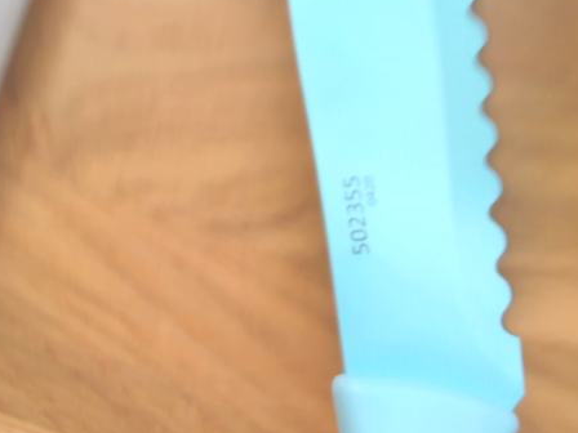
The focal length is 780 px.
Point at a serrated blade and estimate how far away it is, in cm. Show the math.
Position in the image: (403, 137)
Opposite edges: (315, 158), (495, 136)
Span in the image = √((495 − 315)² + (158 − 136)²) = 181 px
Physical span ≈ 3.7 cm
Depth = focal length × physical span ÷ span in the image = 780 × 3.7 ÷ 181 = 15.9 cm
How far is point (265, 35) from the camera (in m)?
0.166
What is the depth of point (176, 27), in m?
0.167
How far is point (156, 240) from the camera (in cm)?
16.7
